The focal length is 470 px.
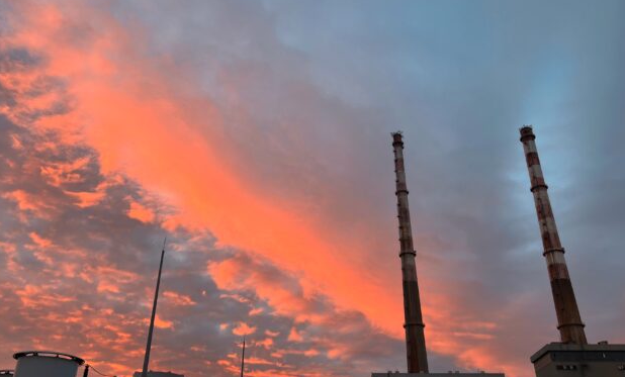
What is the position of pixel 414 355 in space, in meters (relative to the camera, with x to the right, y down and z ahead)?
(16.85, 27.64, 77.90)

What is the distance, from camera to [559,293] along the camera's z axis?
242ft

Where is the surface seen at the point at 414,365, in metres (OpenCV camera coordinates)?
(16.78, 29.20, 77.56)

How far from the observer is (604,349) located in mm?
69430

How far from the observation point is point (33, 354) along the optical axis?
125 ft

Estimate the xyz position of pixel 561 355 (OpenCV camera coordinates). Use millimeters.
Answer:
(36453, 24392, 68926)

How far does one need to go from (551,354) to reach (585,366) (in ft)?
15.5

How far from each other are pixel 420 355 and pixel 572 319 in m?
23.8

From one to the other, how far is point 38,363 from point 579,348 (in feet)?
228

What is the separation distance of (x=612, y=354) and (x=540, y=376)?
10584 millimetres

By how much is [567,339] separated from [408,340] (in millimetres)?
24068

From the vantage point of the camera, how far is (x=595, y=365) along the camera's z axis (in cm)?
6826

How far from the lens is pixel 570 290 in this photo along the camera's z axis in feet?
243

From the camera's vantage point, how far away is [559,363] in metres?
68.7

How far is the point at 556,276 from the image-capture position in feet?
247

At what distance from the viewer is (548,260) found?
7790cm

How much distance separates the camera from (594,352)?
69.2 metres
